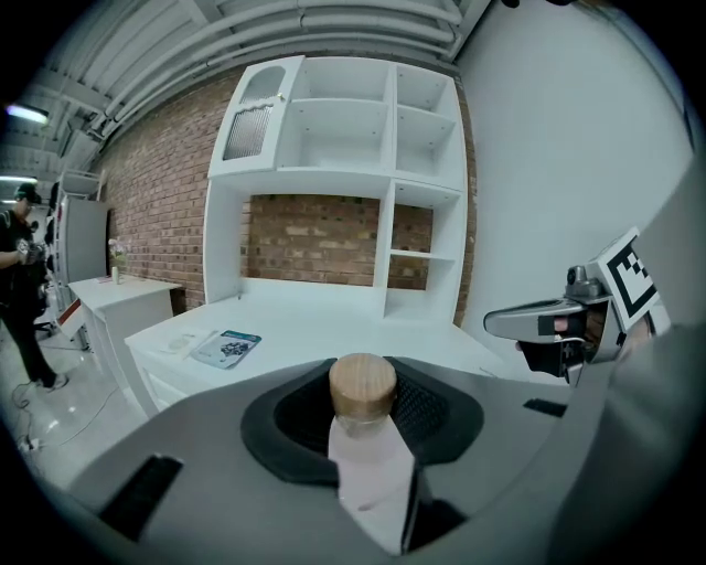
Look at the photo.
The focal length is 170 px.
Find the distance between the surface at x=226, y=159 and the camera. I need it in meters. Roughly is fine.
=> 0.45 m
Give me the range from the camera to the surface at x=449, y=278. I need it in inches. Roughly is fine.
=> 24 in
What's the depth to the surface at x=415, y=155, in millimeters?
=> 696 mm
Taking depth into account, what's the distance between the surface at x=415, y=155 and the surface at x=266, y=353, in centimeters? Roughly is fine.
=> 102 cm
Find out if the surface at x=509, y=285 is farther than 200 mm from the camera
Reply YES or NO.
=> YES
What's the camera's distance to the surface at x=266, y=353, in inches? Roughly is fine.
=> 13 in
